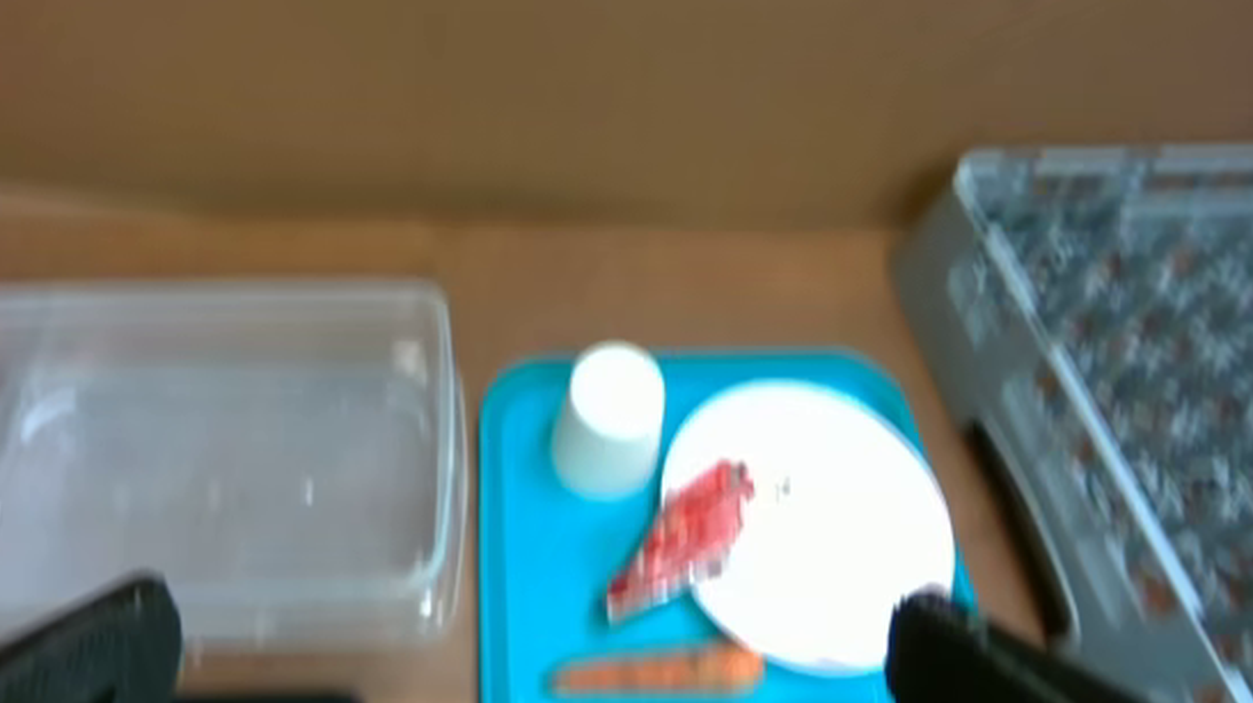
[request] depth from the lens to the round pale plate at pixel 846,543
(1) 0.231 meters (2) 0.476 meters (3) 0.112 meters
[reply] 2
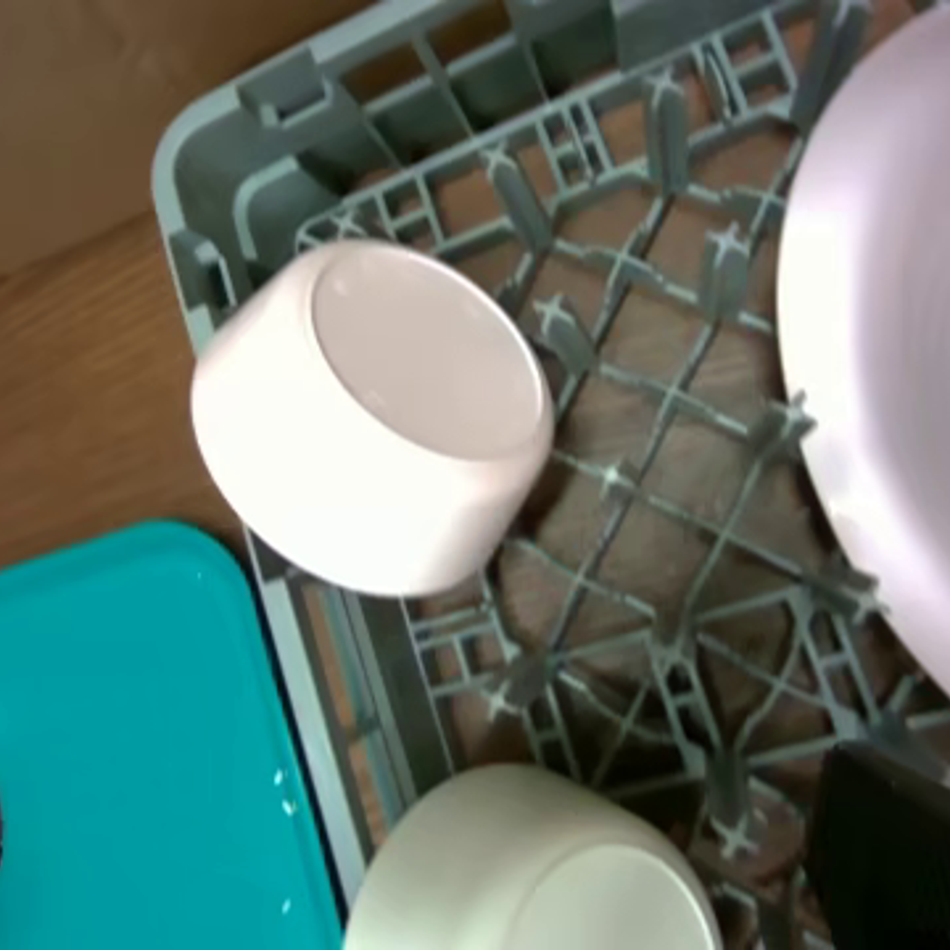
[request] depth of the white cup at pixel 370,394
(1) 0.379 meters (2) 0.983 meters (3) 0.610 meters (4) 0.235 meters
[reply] 4
